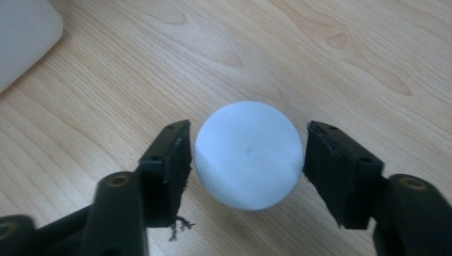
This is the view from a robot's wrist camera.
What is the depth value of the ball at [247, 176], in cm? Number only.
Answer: 7.1
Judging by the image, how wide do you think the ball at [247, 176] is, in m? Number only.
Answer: 0.034
